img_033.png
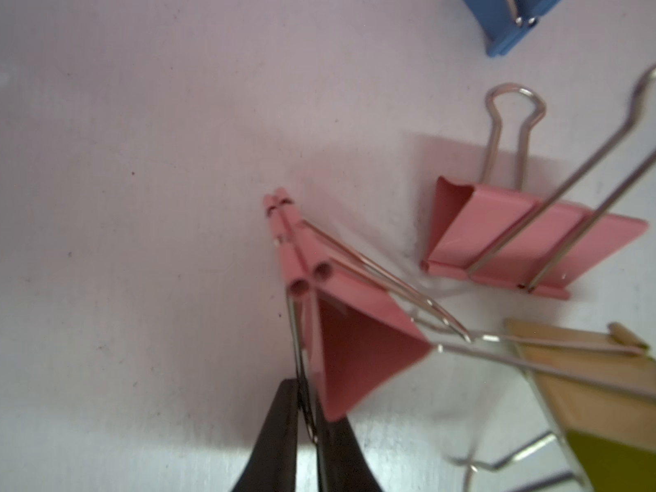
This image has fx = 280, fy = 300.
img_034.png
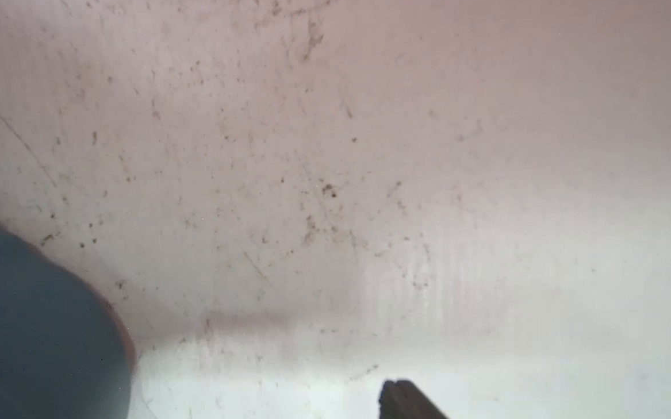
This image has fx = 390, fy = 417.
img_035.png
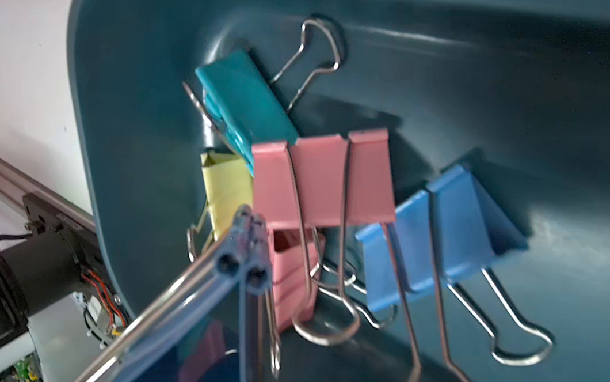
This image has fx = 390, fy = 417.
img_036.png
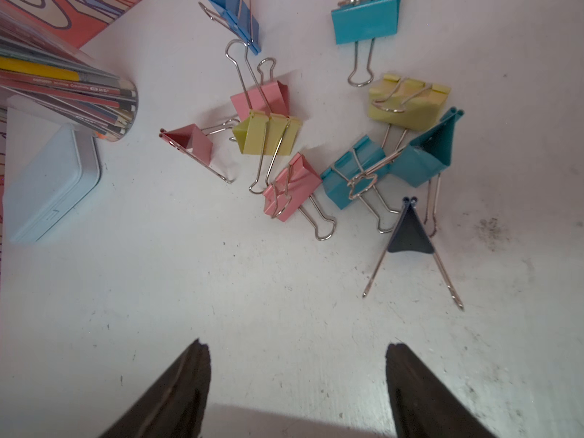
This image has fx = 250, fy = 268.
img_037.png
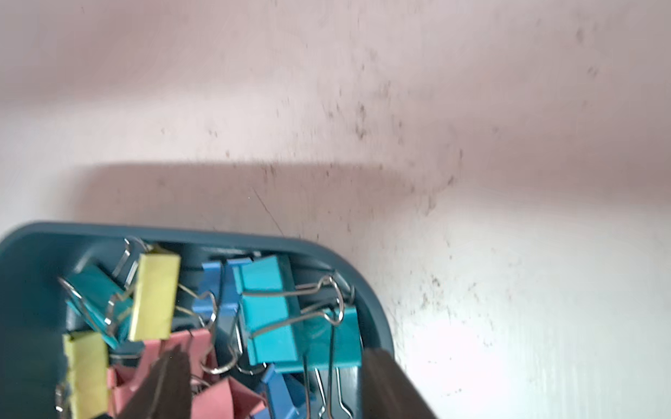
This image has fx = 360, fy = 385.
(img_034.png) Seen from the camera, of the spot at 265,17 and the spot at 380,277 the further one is the spot at 380,277.
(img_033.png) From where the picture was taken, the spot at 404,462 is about 11 cm away.
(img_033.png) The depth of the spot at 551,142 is 11 cm.
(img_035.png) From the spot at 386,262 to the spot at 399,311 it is 4 cm.
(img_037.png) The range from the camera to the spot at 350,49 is 24 cm.
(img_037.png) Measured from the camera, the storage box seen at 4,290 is 22 cm away.
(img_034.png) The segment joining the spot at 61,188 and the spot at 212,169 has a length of 5 cm.
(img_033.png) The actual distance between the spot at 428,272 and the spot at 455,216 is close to 2 cm.
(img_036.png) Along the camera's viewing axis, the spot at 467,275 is 16 cm out.
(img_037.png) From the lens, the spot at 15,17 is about 25 cm away.
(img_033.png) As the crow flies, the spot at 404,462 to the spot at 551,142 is 12 cm.
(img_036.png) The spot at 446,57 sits 18 cm from the camera.
